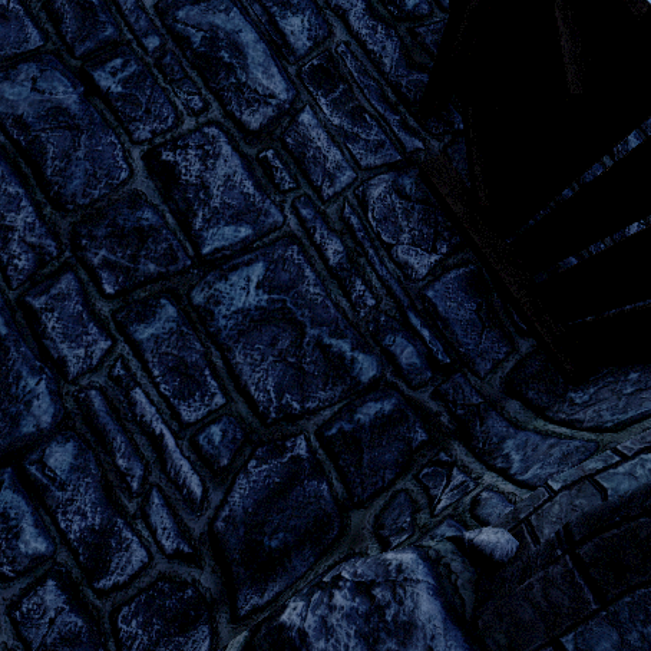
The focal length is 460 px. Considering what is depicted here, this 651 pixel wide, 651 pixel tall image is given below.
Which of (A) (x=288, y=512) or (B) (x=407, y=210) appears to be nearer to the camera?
(A) (x=288, y=512)

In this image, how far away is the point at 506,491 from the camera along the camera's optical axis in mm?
1849

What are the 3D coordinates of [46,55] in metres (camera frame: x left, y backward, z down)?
(1.89, -3.24, -1.85)

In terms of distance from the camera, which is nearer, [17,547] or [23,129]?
[17,547]

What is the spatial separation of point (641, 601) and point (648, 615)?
0.13 ft

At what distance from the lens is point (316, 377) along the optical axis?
2.91 m

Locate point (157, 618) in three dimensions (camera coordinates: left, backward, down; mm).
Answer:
(923, -2656, 1625)

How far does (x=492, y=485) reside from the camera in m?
1.99

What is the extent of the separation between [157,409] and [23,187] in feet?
5.56

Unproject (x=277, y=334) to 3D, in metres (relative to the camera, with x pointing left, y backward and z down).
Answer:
(0.30, -2.95, 0.06)

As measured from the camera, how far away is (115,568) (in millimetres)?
2763

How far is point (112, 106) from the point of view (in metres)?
3.18

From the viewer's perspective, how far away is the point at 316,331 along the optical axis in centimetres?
295

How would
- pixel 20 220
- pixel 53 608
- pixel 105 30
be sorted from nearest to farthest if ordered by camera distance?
pixel 53 608 < pixel 20 220 < pixel 105 30

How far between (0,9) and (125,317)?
2365 millimetres

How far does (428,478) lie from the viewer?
8.29ft

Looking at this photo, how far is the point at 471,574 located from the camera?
1263 millimetres

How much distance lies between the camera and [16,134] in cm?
316

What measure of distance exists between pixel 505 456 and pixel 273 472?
4.50 ft

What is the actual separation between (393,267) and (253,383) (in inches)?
46.3

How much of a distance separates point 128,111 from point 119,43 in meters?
0.52

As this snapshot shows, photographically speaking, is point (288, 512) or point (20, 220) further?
point (20, 220)

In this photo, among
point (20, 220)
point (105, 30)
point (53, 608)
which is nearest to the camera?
point (53, 608)
